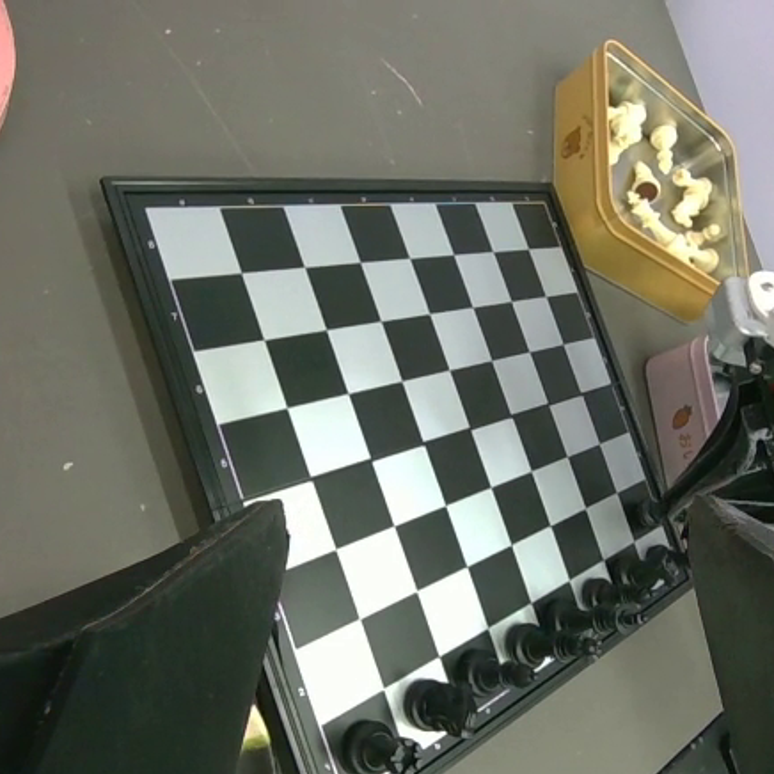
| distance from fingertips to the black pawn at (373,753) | 20.8 centimetres. |
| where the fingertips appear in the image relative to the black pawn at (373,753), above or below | Above. |
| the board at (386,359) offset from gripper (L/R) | 5.4 centimetres to the left. |
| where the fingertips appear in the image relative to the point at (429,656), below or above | Above. |
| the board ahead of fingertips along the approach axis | 19.2 centimetres. |
